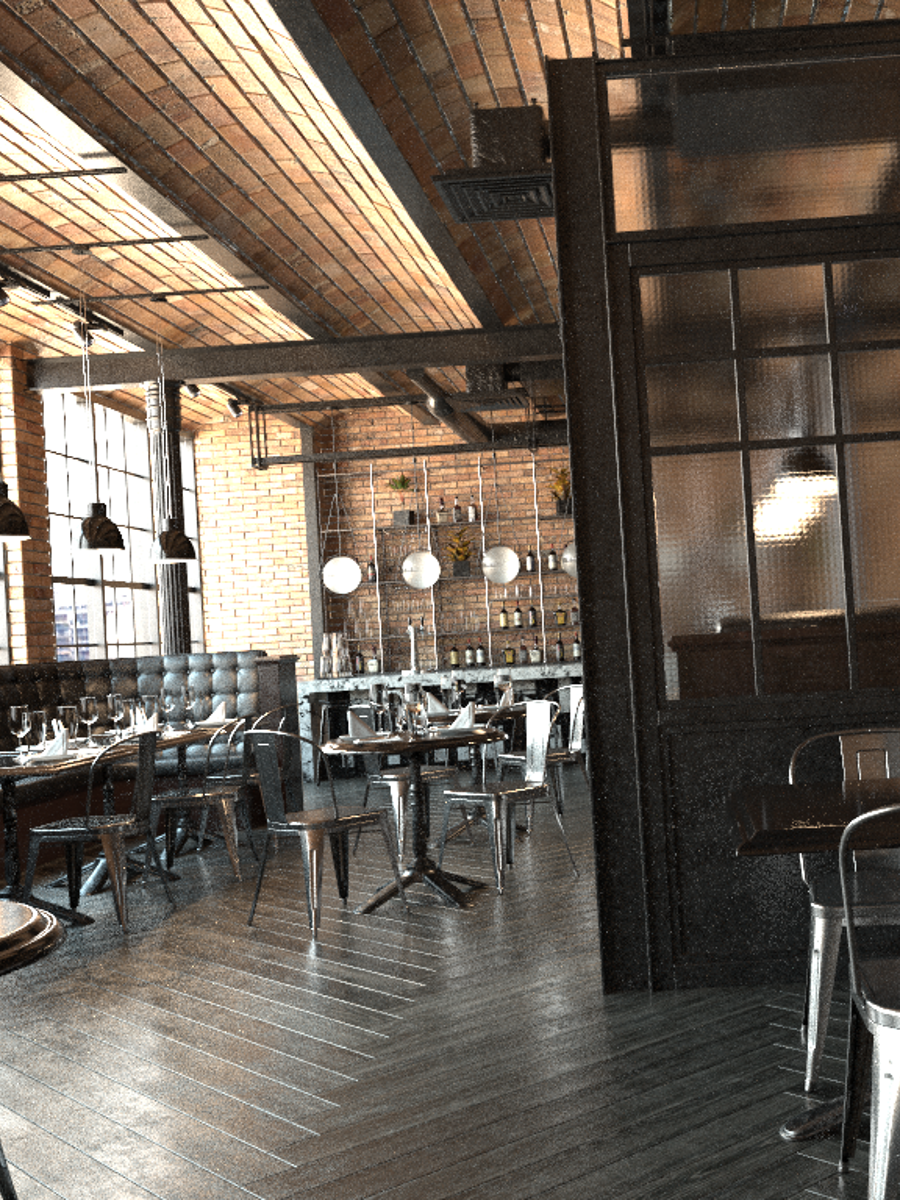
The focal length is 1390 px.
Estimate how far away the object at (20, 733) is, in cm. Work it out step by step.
Edges: (20, 704), (20, 756)
Actual size ≈ 24.1 cm
Size in the image = 756 - 704 = 52 px
Distance = focal length * actual size / size in the image = 1390 * 24.1 / 52 = 644.2 cm
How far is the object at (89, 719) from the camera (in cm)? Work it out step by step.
Edges: (86, 695), (92, 743)
Actual size ≈ 25.4 cm
Size in the image = sqrt((92 - 86)^2 + (743 - 695)^2) = 48 px
Distance = focal length * actual size / size in the image = 1390 * 25.4 / 48 = 735.5 cm
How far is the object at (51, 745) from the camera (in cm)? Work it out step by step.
Edges: (28, 758), (68, 738)
Actual size ≈ 20.7 cm
Size in the image = sqrt((68 - 28)^2 + (758 - 738)^2) = 45 px
Distance = focal length * actual size / size in the image = 1390 * 20.7 / 45 = 639.4 cm
